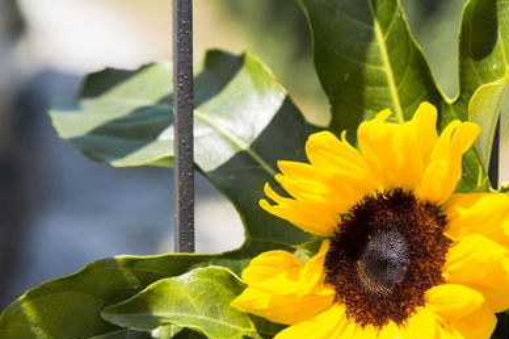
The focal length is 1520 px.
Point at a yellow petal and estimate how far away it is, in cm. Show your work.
Pixel: (282, 305)
Edges: (232, 304), (329, 305)
Size in pixels = √((329 - 232)² + (305 - 304)²) = 97 px
Real size ≈ 3.9 cm
Depth = focal length · real size / size in pixels = 1520 · 3.9 / 97 = 61.1 cm
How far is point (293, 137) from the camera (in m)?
0.725
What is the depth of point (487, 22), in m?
0.640
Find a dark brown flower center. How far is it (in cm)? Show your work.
Pixel: (387, 256)
Edges: (353, 319), (416, 199)
Size in pixels = √((416 - 353)² + (319 - 199)²) = 136 px
Real size ≈ 5.5 cm
Depth = focal length · real size / size in pixels = 1520 · 5.5 / 136 = 61.5 cm
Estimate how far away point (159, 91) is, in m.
0.803
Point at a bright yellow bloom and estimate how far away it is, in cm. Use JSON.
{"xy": [391, 263], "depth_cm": 61.8}
